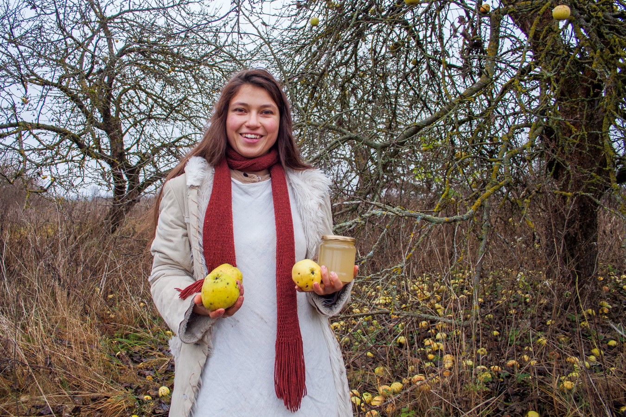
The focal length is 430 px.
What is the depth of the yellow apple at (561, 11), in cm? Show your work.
Endpoints: (552, 12), (570, 12)
Actual size ≈ 10.8 cm
Apparent size = 570 - 552 = 18 px
Depth = focal length · actual size / apparent size = 430 · 10.8 / 18 = 258.0 cm
